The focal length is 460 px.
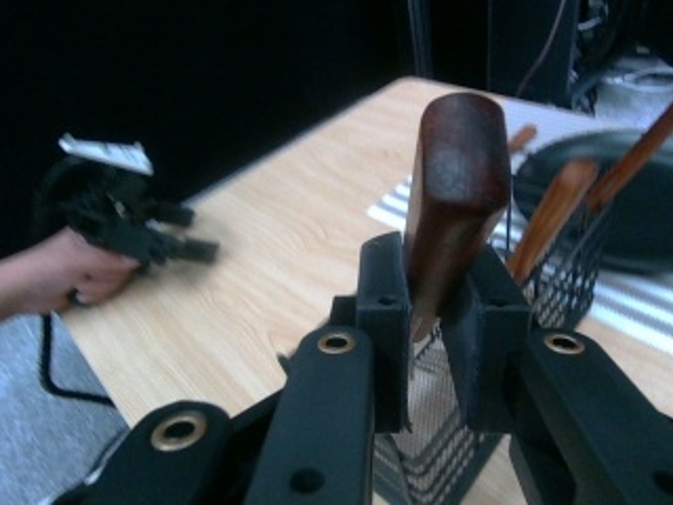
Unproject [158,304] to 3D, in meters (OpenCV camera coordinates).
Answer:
(-0.177, 0.052, 0.477)

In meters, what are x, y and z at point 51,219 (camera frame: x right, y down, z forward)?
(-0.275, -0.032, 0.468)

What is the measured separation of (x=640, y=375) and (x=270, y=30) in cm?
128.1

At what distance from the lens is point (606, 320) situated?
0.339 metres

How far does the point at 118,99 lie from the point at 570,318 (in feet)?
3.671

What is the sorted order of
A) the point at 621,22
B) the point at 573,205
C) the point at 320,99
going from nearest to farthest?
the point at 573,205 → the point at 320,99 → the point at 621,22

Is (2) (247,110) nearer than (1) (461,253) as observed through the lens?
No

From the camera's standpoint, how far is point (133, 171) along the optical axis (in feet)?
1.438

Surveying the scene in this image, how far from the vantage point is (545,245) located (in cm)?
18.0

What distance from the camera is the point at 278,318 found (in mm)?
424

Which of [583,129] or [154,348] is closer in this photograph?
[154,348]

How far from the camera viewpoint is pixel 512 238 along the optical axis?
42.4 centimetres

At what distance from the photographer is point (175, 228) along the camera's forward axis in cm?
56.9

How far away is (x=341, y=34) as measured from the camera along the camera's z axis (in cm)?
145.9

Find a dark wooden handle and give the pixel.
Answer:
[455, 175]

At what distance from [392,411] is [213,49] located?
1.300 meters

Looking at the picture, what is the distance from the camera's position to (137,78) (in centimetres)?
112.5

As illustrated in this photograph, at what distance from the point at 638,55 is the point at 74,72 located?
7.077 ft
